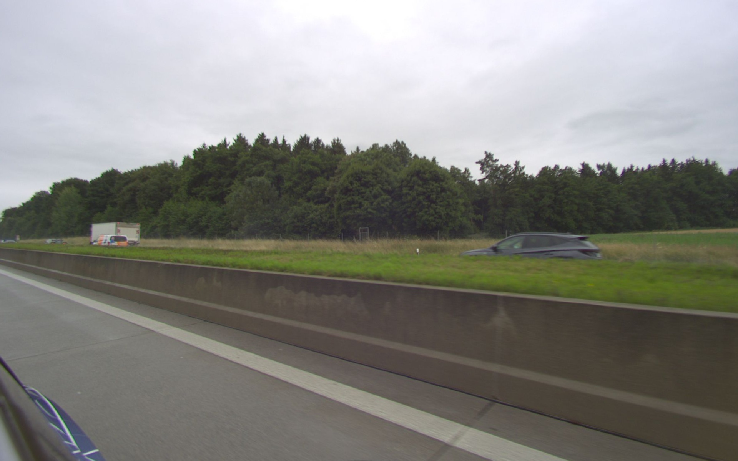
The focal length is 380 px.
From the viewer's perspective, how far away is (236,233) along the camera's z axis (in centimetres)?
6763

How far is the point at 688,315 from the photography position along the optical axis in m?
2.66

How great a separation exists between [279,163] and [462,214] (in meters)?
47.8

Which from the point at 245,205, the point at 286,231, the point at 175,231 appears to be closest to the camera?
the point at 286,231

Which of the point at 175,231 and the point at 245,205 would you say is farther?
the point at 175,231

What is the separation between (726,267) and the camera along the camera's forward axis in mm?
4496

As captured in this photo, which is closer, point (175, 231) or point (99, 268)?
point (99, 268)

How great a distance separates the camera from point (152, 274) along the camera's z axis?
27.0 ft

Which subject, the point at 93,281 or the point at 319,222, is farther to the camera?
the point at 319,222

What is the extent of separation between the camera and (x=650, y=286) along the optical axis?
3629mm

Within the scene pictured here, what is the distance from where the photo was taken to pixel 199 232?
244 ft

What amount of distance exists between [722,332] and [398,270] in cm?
345

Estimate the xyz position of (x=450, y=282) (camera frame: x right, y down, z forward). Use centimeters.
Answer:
(92, 55, 408)

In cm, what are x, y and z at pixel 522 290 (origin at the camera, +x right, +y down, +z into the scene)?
(149, 56, 358)

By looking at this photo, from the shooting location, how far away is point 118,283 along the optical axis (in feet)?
30.9

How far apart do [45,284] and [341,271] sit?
1280cm

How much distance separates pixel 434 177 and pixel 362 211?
8.73 meters

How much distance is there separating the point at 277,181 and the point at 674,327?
79919 mm

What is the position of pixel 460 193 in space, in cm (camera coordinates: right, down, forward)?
(1069, -384, 4226)

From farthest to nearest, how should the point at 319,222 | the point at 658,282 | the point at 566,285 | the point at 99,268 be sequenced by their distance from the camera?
1. the point at 319,222
2. the point at 99,268
3. the point at 658,282
4. the point at 566,285

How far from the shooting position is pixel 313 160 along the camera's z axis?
66.4m

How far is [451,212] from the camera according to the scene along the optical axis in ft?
135

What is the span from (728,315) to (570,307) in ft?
3.06
